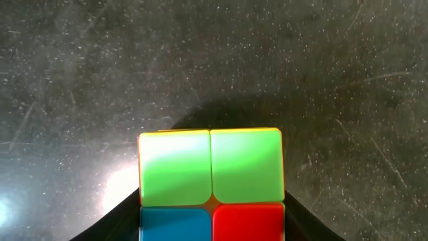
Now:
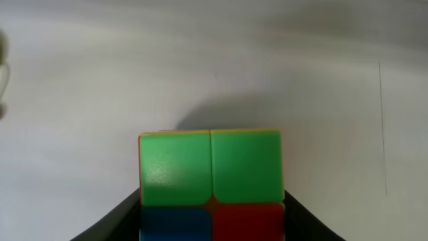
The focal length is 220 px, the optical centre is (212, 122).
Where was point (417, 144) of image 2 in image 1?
out of view
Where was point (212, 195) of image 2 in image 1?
moved
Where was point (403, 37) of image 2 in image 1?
out of view
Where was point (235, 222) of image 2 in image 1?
moved
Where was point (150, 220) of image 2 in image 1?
on the gripper
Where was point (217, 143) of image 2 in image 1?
moved
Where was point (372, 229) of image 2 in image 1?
out of view
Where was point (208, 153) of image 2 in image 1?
moved
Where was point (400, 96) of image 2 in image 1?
out of view
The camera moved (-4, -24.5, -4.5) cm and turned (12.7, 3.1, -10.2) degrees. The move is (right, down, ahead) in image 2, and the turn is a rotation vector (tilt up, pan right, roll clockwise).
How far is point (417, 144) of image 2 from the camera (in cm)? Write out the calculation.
In image 1: out of view, so can't triangulate
Estimated depth ≈ 15.1 cm
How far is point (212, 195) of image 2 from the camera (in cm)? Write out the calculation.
In image 1: it moved, so can't triangulate
Estimated depth ≈ 8.2 cm
